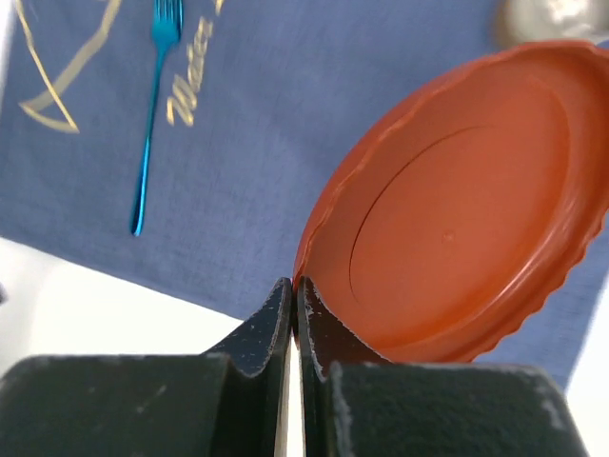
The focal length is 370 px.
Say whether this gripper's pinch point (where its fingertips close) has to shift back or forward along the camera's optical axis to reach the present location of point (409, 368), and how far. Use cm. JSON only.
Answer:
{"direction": "back", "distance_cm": 11.6}

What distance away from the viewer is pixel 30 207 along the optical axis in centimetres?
31.7

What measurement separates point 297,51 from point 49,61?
203 mm

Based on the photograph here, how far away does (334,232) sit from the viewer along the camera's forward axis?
0.14 meters

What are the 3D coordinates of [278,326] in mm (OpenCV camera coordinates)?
(-7, 24, 93)

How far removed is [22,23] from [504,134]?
0.37 meters

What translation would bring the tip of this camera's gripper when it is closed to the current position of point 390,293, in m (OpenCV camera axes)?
(0.044, 0.009, 0.026)

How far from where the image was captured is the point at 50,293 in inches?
13.08

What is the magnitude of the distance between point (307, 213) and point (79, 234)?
198 mm

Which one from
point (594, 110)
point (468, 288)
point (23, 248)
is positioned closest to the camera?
point (594, 110)

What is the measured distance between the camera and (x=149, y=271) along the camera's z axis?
322mm

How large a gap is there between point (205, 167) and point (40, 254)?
0.17m

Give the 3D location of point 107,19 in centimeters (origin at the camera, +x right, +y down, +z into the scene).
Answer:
(-15.9, -17.1, 29.8)

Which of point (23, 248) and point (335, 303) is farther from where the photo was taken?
point (23, 248)

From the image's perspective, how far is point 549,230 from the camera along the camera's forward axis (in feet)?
0.63

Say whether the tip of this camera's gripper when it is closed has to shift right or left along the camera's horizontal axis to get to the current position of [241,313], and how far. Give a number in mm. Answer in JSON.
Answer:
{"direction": "left", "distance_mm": 51}

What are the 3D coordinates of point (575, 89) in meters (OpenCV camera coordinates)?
(0.112, -0.059, 0.153)

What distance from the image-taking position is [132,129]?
30.9cm

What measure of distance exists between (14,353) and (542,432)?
435 millimetres

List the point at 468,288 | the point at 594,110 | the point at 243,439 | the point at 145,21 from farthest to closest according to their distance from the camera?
the point at 145,21, the point at 468,288, the point at 594,110, the point at 243,439

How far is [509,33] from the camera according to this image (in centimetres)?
27.3

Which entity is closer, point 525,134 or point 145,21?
point 525,134

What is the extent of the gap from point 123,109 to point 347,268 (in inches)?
10.00

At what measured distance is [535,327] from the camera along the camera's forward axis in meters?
0.32

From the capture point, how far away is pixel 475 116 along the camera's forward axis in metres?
0.14

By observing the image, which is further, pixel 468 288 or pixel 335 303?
pixel 468 288

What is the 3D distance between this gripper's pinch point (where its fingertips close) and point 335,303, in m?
0.02
